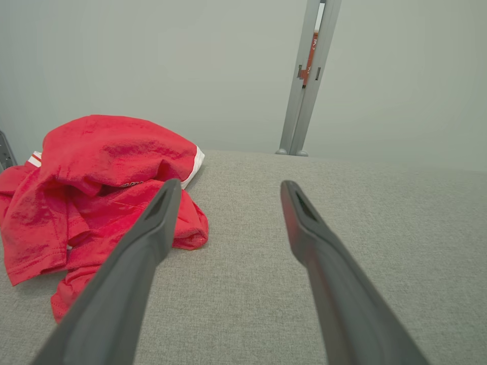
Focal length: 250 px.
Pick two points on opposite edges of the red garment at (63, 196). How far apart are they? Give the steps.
True size ≈ 23.4 cm
Edge pixels: (4, 261), (137, 119)
Size in the image = √((137 - 4)² + (261 - 119)²) = 195 px
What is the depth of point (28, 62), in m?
0.70
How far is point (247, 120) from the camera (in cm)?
76.2
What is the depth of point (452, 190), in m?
0.43
